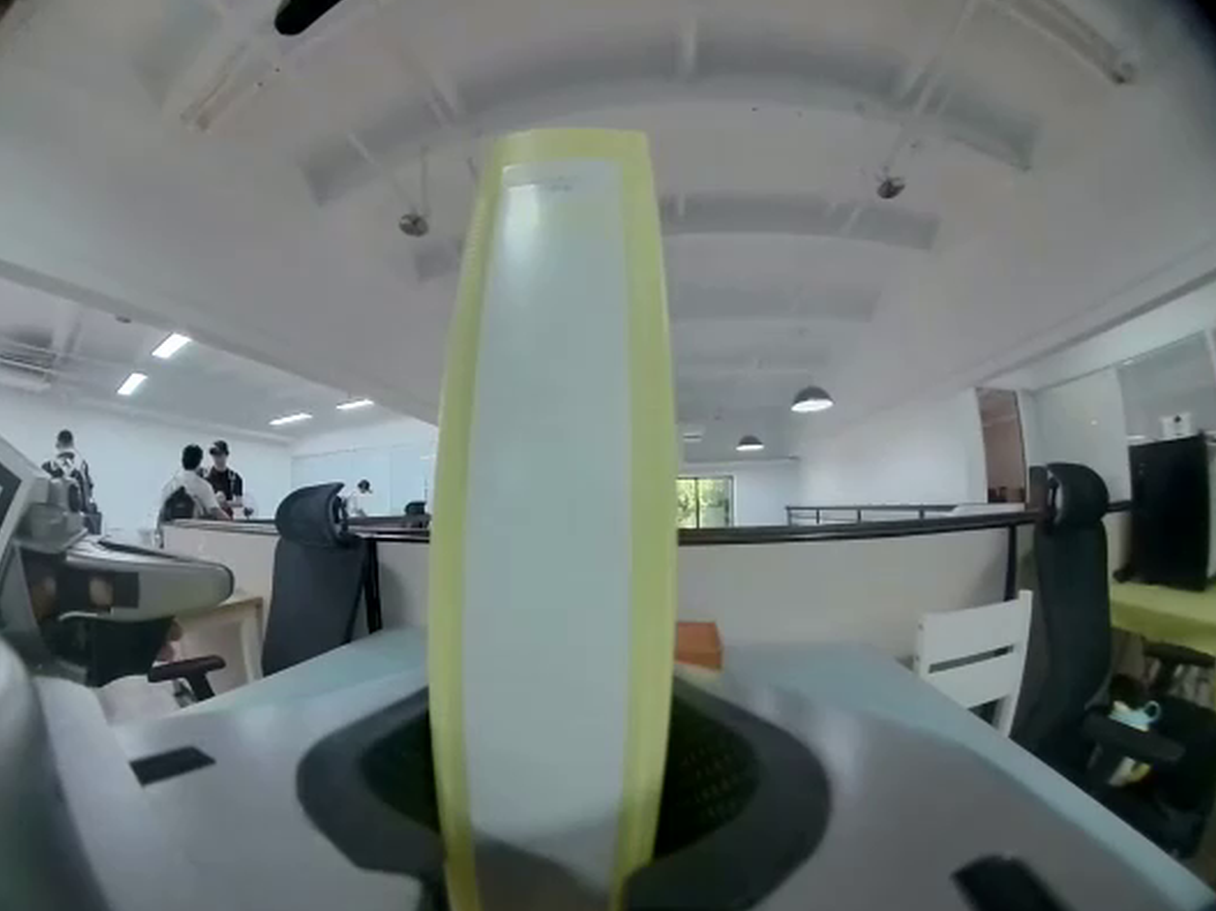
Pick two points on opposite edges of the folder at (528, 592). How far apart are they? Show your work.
Real span ≈ 4.3 cm
Edge pixels: (430, 590), (675, 597)
Span in pixels = √((675 − 430)² + (597 − 590)²) = 245 px
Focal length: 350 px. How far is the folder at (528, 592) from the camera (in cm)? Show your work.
Distance = focal length × real span ÷ span in pixels = 350 × 4.3 ÷ 245 = 6.1 cm
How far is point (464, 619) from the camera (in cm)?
5.7
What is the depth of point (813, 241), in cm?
251.3
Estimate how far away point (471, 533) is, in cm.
5.8
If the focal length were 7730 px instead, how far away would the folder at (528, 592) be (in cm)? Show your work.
Distance = focal length × real span ÷ span in pixels = 7730 × 4.3 ÷ 245 = 135.7 cm
